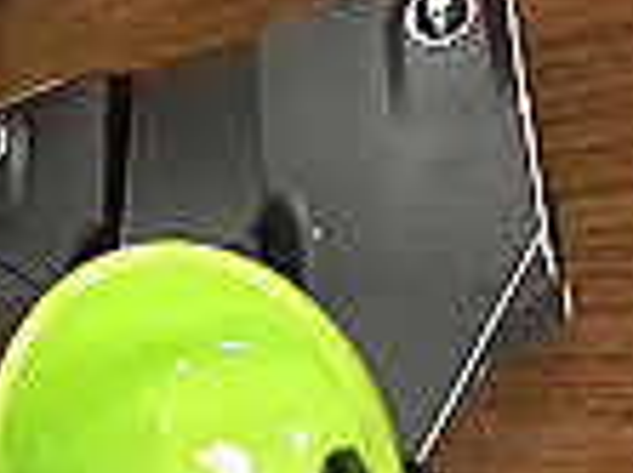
The photo places the lime-green bowl located at x=173, y=390 at a depth of 16.6 cm.
From the look of it, the surface at x=601, y=316 is 57.6 cm from the camera.
Given the surface at x=476, y=48 and the surface at x=219, y=122, the farther one from the lens is the surface at x=219, y=122.
The camera is separated from the surface at x=521, y=208 by 39.8 cm.
The camera sees the surface at x=350, y=316 at a depth of 42.7 cm.
